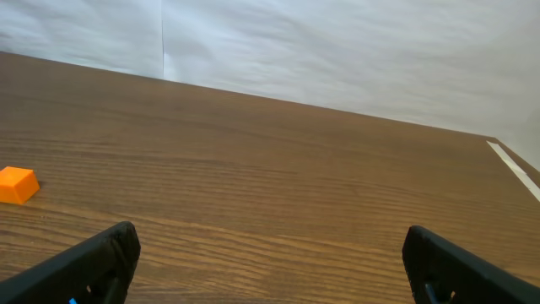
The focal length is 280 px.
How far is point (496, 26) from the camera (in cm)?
51.9
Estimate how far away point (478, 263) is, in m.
0.07
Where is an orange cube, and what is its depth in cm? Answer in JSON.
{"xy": [17, 185], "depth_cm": 27.3}
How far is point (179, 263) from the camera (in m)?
0.26
